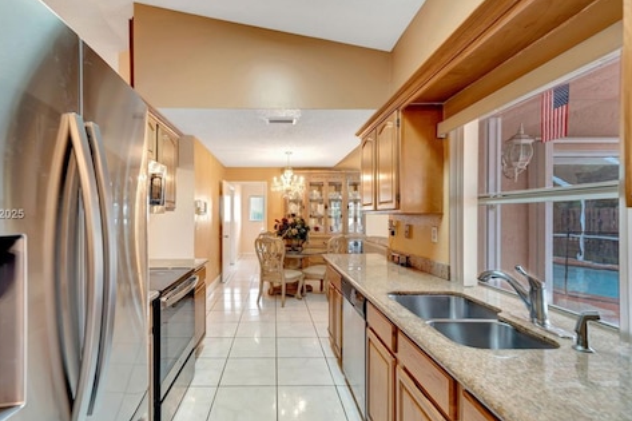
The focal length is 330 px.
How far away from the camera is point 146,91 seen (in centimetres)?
296

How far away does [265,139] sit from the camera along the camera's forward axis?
14.6 ft

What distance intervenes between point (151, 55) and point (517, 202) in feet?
10.3

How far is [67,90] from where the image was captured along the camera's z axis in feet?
2.34

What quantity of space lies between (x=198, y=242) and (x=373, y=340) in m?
3.17

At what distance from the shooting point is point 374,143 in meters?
2.96

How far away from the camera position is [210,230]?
17.3 ft

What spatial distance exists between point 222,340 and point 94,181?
3.10 m

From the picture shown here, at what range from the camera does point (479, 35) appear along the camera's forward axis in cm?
157

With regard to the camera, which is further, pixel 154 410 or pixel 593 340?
pixel 154 410

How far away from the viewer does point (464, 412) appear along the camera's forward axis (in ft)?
3.45

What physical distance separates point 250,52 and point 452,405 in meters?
3.10

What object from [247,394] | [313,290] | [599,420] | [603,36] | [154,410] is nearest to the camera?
[599,420]

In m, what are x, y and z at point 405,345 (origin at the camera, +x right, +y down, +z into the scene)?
(0.37, 0.58, 1.46)

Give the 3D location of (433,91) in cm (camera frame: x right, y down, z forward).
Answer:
(72, -74, 217)

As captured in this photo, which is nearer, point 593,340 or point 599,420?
point 599,420

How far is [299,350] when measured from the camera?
3205 millimetres

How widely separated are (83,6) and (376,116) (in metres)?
2.84

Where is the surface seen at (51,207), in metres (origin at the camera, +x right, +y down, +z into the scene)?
(-0.56, -0.01, 0.64)

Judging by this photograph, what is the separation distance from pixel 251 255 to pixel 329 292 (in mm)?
6422

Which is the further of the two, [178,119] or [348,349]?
[178,119]

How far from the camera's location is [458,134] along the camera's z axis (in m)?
2.27

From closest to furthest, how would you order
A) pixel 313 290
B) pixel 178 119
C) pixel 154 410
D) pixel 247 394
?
pixel 154 410 < pixel 247 394 < pixel 178 119 < pixel 313 290
